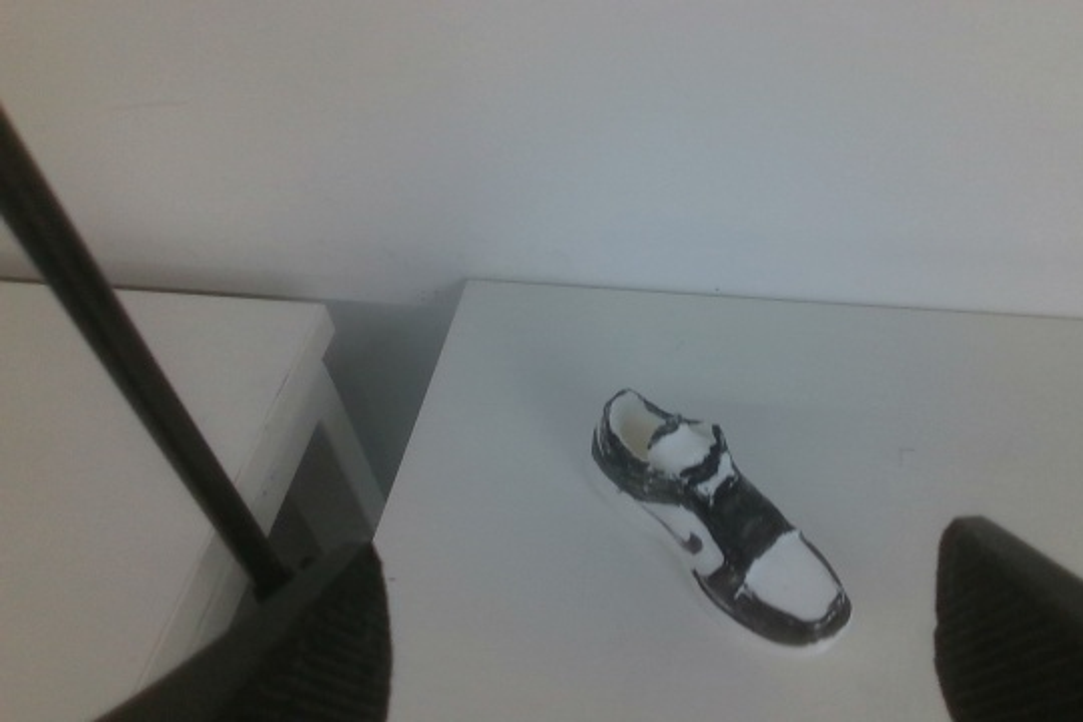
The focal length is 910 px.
What's the range from the camera to the shoe? (Unit: millimeters) Tell me briefly.
Somewhere near 435mm.
I need the length of the shoe. (Unit: millimeters) Tell me briefly.
Best guess, 162mm.
How much is the width of the shoe? (Unit: millimeters) Tell me briefly.
46mm, roughly.
